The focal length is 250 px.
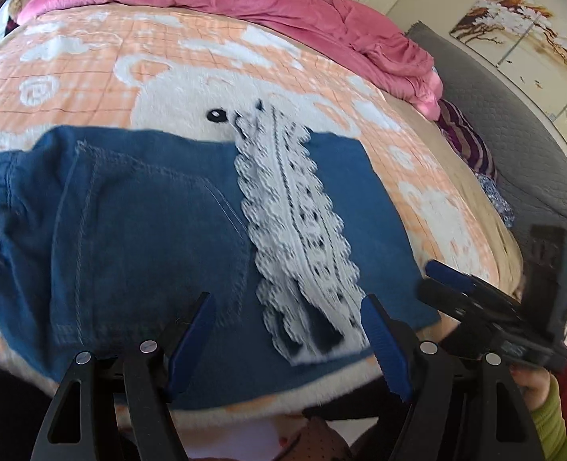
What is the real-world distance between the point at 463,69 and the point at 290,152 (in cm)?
189.8

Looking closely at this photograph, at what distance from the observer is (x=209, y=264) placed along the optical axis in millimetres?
138

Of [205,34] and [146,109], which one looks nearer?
[146,109]

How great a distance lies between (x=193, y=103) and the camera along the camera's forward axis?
0.228 m

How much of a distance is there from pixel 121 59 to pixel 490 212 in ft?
3.557

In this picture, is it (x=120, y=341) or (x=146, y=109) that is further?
(x=146, y=109)

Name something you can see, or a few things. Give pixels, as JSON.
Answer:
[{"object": "white scalloped lace band", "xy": [271, 218]}, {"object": "yellow-green sleeve", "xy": [551, 420]}, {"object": "lace strip", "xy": [299, 228]}]

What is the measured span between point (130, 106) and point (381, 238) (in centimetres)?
27.9

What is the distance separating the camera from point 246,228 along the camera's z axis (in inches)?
6.25

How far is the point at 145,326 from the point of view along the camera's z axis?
100mm

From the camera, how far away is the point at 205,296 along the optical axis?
104 mm

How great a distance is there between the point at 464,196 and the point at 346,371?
61.3 centimetres

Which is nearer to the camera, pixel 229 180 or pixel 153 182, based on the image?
pixel 153 182

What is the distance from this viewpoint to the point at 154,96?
20.6 centimetres

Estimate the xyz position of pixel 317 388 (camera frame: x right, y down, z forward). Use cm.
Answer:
(2.4, 11.5, 15.2)

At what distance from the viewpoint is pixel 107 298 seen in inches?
3.66

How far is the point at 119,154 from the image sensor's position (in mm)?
119

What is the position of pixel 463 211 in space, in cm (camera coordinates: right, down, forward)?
(41.1, -4.6, 45.3)
